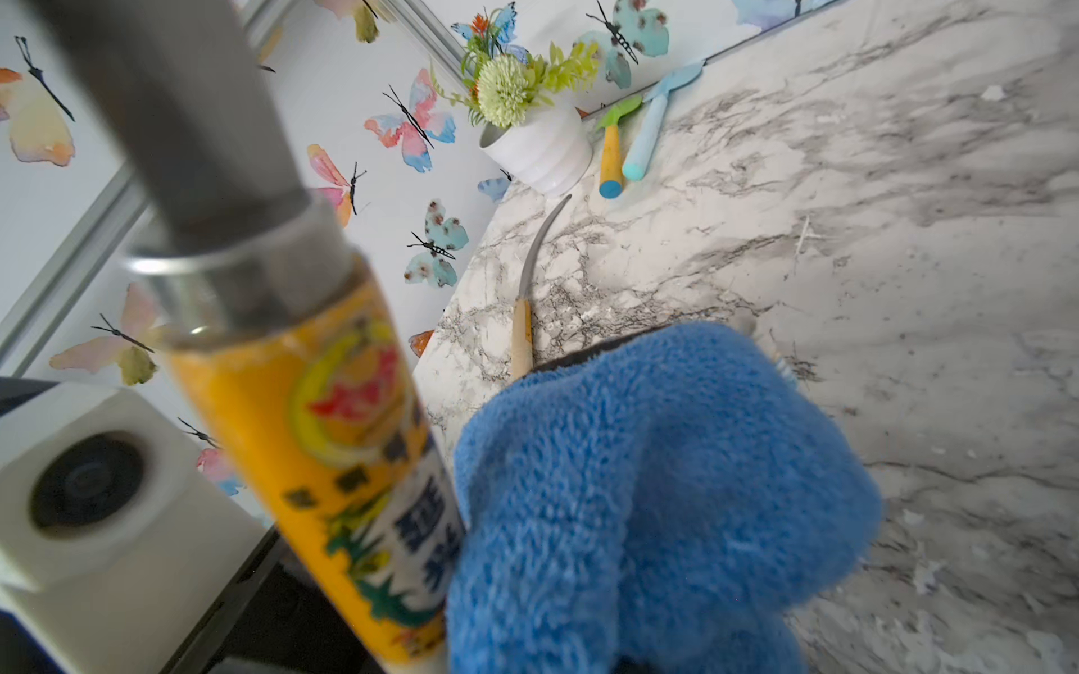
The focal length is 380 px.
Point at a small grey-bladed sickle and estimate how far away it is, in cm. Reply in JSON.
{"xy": [534, 251], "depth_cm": 51.1}
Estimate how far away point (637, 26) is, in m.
0.477
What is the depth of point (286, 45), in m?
0.528
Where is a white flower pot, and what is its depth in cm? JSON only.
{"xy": [545, 148], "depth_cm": 46.6}
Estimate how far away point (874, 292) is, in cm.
21.6
